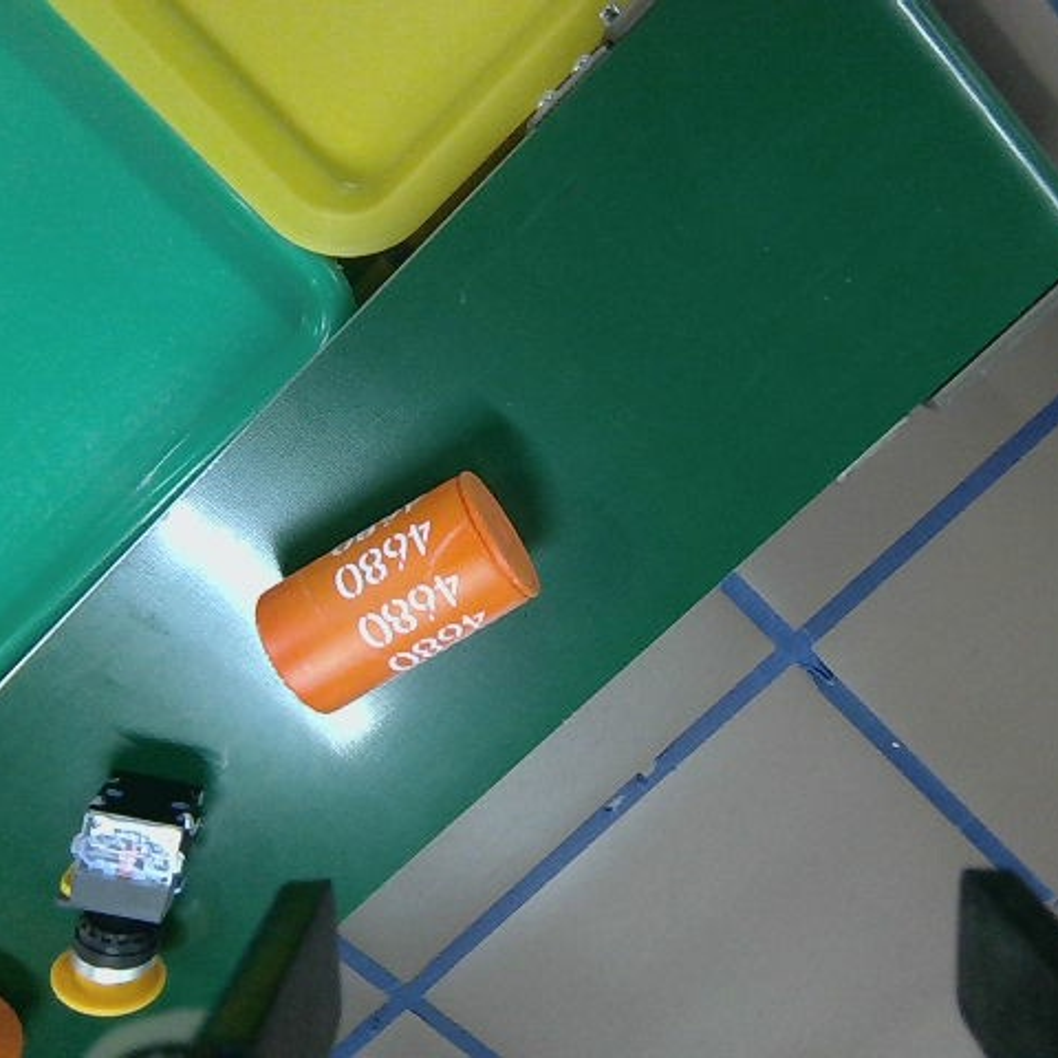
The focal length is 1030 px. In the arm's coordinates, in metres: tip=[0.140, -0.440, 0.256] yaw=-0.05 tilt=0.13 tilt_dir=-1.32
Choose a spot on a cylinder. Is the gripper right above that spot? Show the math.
Cylinder: at (439, 567)
Spot straight below the gripper: (577, 565)
Gap right in the image ≈ -0.044 m
Gap up in the image ≈ 0.009 m
Image right, in the arm's axes = (cos(yaw), sin(yaw)) = (cos(-0.05), sin(-0.05)) = (0.999, -0.050)
Image up, in the arm's axes = (-sin(yaw), cos(yaw)) = (0.050, 0.999)
Move = gap right × image right + gap up × image up = -0.044 × (0.999, -0.050) + 0.009 × (0.050, 0.999) = (-0.044, 0.011) m
Goal = tip + move = (0.140, -0.440) + (-0.044, 0.011) = (0.096, -0.429) m
Length of the move = √((-0.044)² + 0.011²) = 0.045 m
Lined up (within 0.02 m)? 0.045 ≥ 0.02, so no
